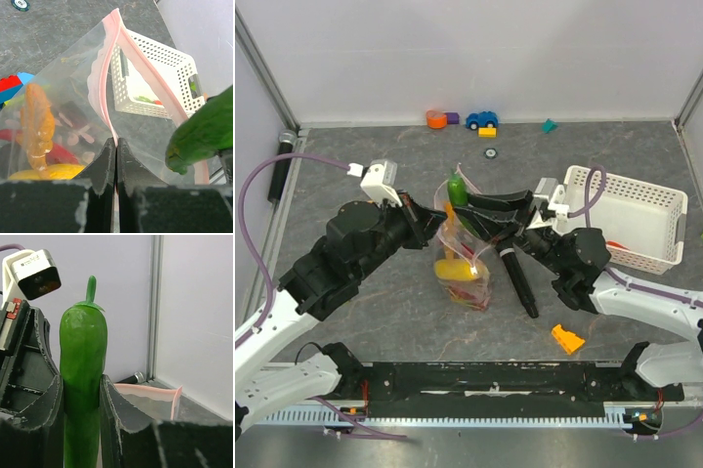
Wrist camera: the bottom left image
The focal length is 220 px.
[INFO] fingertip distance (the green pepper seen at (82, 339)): 1.5 inches.
